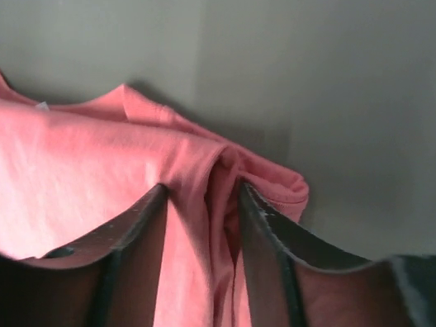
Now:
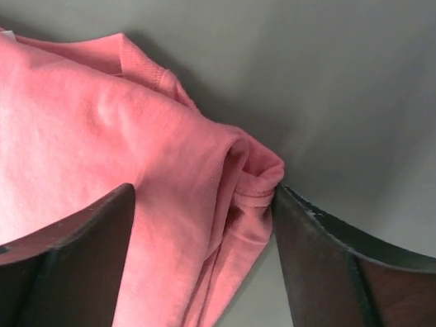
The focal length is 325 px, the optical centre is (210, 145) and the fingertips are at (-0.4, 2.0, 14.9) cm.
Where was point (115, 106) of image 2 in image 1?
[113, 146]
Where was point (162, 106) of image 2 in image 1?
[156, 137]
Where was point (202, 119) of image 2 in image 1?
[194, 138]
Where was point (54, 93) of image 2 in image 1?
[65, 144]
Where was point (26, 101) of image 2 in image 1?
[44, 155]
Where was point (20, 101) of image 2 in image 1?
[41, 156]
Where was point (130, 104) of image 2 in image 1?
[127, 142]
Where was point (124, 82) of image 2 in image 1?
[123, 126]
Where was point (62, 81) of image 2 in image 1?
[73, 133]
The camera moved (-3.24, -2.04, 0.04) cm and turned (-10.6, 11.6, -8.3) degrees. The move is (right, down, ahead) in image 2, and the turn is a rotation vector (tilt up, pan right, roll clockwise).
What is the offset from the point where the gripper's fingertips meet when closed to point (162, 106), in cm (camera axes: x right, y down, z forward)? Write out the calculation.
In image 1: (156, 137)
Lens distortion: small
Without the rotation = (156, 137) rotated by (10.6, -11.6, 8.3) degrees = (89, 60)
Parallax in x = 89 - 162 = -73 px
Pixels from centre = 89 - 210 = -121 px
Depth = (focal length * move right - pixels from centre * move ahead) / parallax = (325 * (-3.24) - (-121) * 0.04) / (-73) = (-1053 - (-4.84)) / (-73) = -1048.16 / (-73) = 14.4 cm
Right of the camera = (x - centre x) * depth / focal length = (162 - 210) * 14.4 / 325 = -2.1 cm
Down from the camera = (y - centre y) * depth / focal length = (106 - 145) * 14.4 / 325 = -1.7 cm
Offset = (right, down, depth) - fingertips = (-2.1, -1.7, 14.4) - (-0.4, 2.0, 14.9) = (-1.7, -3.7, -0.5) cm
Is that point where the fingertips would close? no
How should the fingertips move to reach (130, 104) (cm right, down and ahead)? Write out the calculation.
In image 1: (127, 142)
Lens distortion: small
Without the rotation = (127, 142) rotated by (10.6, -11.6, 8.3) degrees = (55, 60)
Parallax in x = 55 - 130 = -75 px
Pixels from centre = 55 - 210 = -155 px
Depth = (focal length * move right - pixels from centre * move ahead) / parallax = (325 * (-3.24) - (-155) * 0.04) / (-75) = (-1053 - (-6.2)) / (-75) = -1046.8 / (-75) = 14.0 cm
Right of the camera = (x - centre x) * depth / focal length = (130 - 210) * 14.0 / 325 = -3.4 cm
Down from the camera = (y - centre y) * depth / focal length = (104 - 145) * 14.0 / 325 = -1.8 cm
Offset = (right, down, depth) - fingertips = (-3.4, -1.8, 14.0) - (-0.4, 2.0, 14.9) = (-3.0, -3.8, -0.9) cm
Is that point where the fingertips would close? no
